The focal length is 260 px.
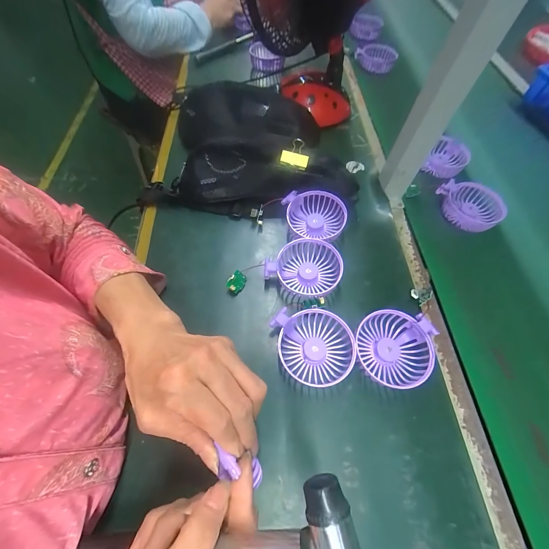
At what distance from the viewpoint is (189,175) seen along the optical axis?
418 mm

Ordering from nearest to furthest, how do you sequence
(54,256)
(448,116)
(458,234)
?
(54,256) → (448,116) → (458,234)

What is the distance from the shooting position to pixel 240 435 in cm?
20.1

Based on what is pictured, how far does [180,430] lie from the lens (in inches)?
7.64

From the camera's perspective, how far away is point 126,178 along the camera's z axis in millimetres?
1847

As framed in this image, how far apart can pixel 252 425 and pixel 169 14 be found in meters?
0.907

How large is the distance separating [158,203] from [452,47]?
435 millimetres

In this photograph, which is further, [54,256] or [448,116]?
[448,116]

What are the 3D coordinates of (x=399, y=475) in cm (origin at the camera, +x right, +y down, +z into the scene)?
(13.1, 21.1, 27.1)

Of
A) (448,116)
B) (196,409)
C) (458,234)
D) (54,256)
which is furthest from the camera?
(458,234)

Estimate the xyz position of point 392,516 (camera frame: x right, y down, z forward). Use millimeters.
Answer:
(117, 239, 255)

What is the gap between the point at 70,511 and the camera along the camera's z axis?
0.202 m

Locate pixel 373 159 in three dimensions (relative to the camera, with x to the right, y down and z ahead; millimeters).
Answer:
(191, -221, 507)

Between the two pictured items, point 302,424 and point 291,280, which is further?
point 291,280

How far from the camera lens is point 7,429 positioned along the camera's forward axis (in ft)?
0.581

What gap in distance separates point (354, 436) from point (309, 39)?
23.40 inches

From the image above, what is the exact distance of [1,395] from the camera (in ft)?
0.587

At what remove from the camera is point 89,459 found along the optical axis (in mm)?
219

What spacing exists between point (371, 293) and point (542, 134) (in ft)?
1.830

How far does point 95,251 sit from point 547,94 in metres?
0.929

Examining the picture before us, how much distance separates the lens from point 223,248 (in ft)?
1.344

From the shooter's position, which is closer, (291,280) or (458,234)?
(291,280)

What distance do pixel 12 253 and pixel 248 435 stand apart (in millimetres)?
246
